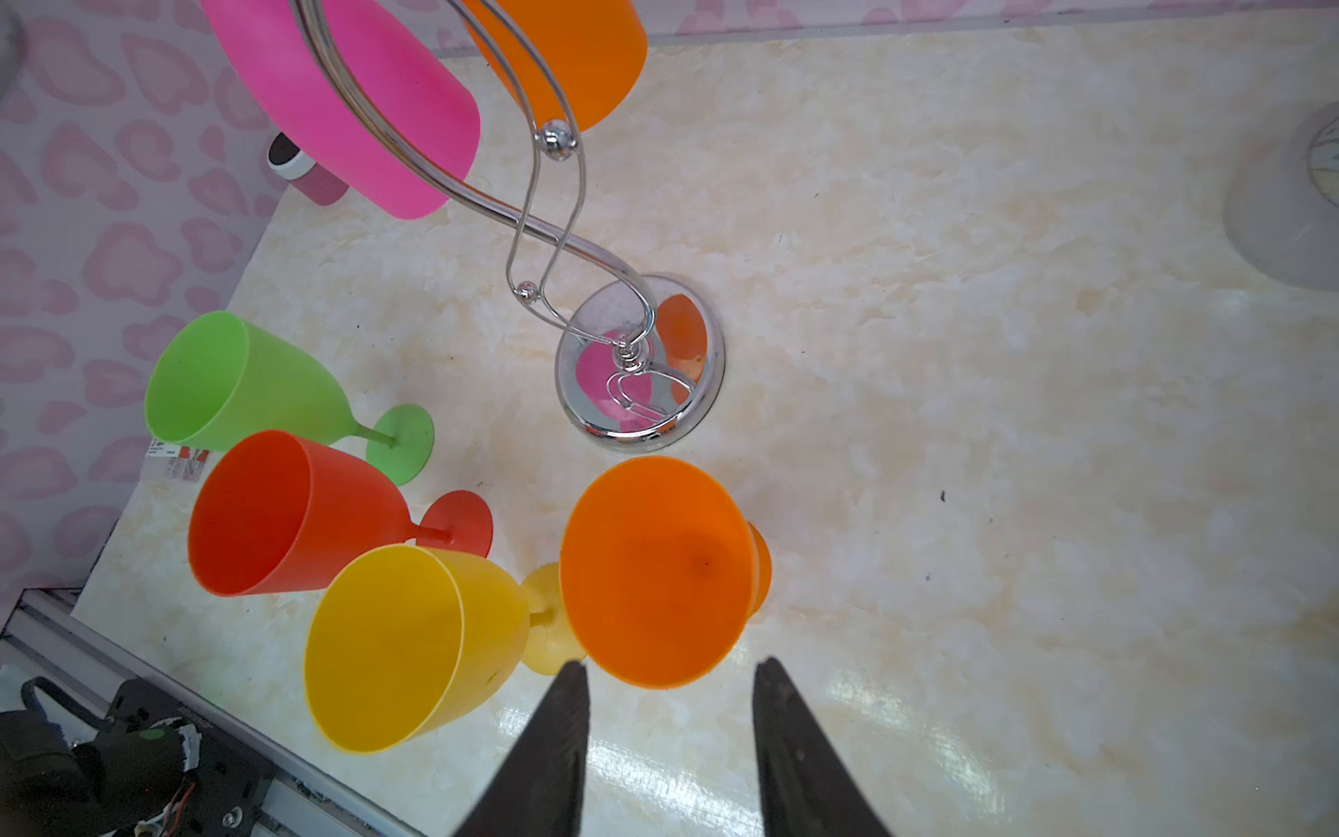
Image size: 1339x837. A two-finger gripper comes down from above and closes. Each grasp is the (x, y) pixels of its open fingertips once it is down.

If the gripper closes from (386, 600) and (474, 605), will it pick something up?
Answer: No

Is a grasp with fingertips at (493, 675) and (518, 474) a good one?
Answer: No

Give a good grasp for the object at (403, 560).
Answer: [[423, 748], [430, 540]]

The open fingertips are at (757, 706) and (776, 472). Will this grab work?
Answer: No

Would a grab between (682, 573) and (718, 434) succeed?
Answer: Yes

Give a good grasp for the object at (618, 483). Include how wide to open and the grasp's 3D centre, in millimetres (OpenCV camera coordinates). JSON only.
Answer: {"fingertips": [[704, 694], [724, 468]], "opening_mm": 90, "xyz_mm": [22, 64, 207]}

